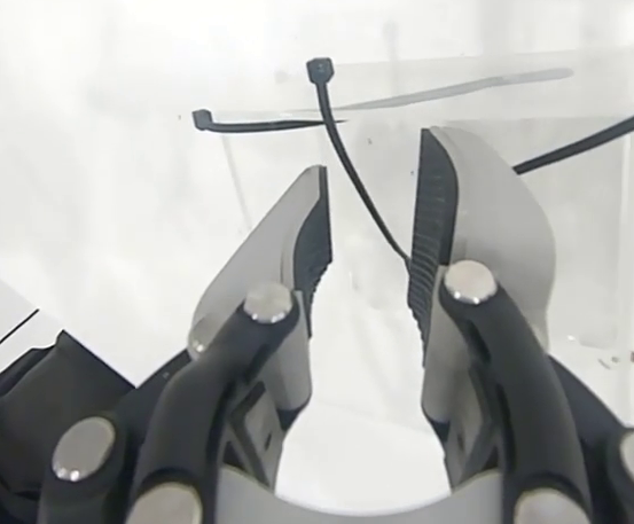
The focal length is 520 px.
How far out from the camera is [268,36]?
149mm

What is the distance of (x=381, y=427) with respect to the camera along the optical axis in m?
0.228

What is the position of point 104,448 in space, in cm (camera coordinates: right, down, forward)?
(-2.8, 2.4, 7.8)

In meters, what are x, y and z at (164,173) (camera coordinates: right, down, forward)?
(-0.061, -0.038, 0.210)

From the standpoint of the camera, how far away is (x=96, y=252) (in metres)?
0.269

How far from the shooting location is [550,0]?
0.106 meters

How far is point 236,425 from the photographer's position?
0.080 m

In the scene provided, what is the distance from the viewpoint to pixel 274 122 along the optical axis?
0.167 meters

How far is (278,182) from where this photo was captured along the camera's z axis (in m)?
0.181

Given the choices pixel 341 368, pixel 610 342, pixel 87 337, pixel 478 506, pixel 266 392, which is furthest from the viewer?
pixel 87 337

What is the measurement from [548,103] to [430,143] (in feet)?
0.126

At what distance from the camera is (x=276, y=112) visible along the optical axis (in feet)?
0.539

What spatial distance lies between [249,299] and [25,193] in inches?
9.05

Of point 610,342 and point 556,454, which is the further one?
point 610,342

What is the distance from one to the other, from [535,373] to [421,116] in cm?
8.5

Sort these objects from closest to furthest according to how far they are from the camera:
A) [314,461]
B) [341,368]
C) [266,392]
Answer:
[266,392], [341,368], [314,461]

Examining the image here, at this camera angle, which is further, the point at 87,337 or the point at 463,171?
the point at 87,337

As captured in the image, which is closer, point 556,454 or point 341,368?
point 556,454

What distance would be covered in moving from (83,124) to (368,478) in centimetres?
20.2

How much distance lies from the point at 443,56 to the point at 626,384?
113 millimetres

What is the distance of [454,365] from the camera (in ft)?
0.277

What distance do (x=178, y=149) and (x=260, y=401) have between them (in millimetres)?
138

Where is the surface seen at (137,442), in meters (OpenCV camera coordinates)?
(-0.025, 0.024, 0.081)
